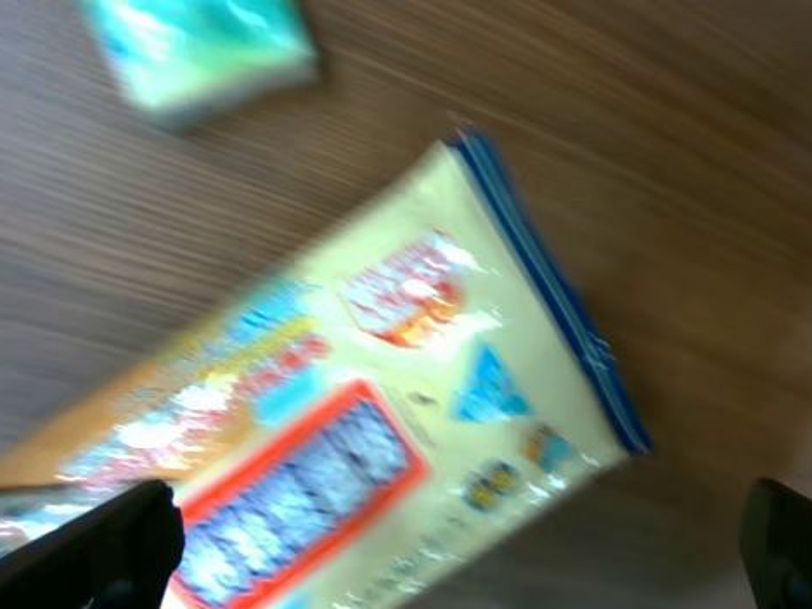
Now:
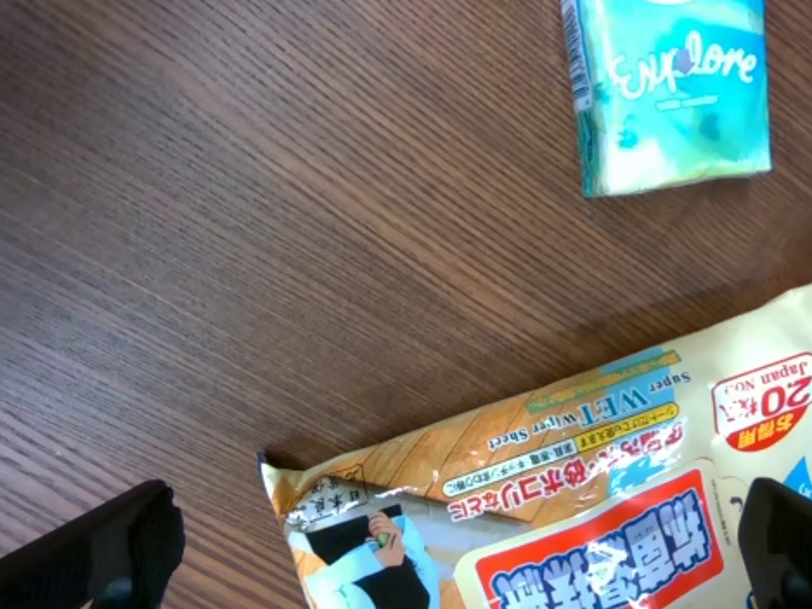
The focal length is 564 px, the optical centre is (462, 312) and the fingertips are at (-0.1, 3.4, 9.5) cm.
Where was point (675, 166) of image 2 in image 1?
[206, 69]
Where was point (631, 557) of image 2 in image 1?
[312, 487]
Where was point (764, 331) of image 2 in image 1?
[384, 217]
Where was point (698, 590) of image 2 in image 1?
[409, 500]
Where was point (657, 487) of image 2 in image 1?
[316, 406]
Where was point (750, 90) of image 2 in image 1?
out of view
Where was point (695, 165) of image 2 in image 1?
[225, 63]
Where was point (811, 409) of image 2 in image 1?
[464, 286]
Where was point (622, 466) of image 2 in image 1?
[268, 394]
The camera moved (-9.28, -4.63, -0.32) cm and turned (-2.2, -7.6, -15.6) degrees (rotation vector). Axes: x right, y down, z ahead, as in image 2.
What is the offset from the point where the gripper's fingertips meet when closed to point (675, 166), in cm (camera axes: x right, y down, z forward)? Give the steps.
Match in image 1: (206, 69)
Lens distortion: small
With the camera's turn undone = (206, 69) rotated by (2.2, 7.6, 15.6) degrees = (361, 5)
Parallax in x = 361 - 675 = -314 px
Pixels from centre = 361 - 462 = -101 px
Depth = (focal length · move right - pixels from centre · move ahead) / parallax = (564 · (-9.28) - (-101) · (-0.32)) / (-314) = (-5233.92 - 32.32) / (-314) = -5266.24 / (-314) = 16.8 cm
Right of the camera = (x - centre x) · depth / focal length = (675 - 462) · 16.8 / 564 = 6.3 cm
Down from the camera = (y - centre y) · depth / focal length = (166 - 312) · 16.8 / 564 = -4.3 cm
From the fingertips = (right, down, depth) - fingertips = (6.3, -4.3, 16.8) - (-0.1, 3.4, 9.5) = (6.4, -7.7, 7.3) cm
Would closing now pinch that exact spot? no
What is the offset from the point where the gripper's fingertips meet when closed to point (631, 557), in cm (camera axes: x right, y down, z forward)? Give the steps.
Match in image 1: (312, 487)
Lens distortion: small
With the camera's turn undone = (312, 487) rotated by (2.2, 7.6, 15.6) degrees = (353, 424)
Parallax in x = 353 - 631 = -278 px
Pixels from centre = 353 - 462 = -109 px
Depth = (focal length · move right - pixels from centre · move ahead) / parallax = (564 · (-9.28) - (-109) · (-0.32)) / (-278) = (-5233.92 - 34.88) / (-278) = -5268.8 / (-278) = 19.0 cm
Right of the camera = (x - centre x) · depth / focal length = (631 - 462) · 19.0 / 564 = 5.7 cm
Down from the camera = (y - centre y) · depth / focal length = (557 - 312) · 19.0 / 564 = 8.3 cm
From the fingertips = (right, down, depth) - fingertips = (5.7, 8.3, 19.0) - (-0.1, 3.4, 9.5) = (5.8, 4.9, 9.5) cm
Would closing now pinch that exact spot? no
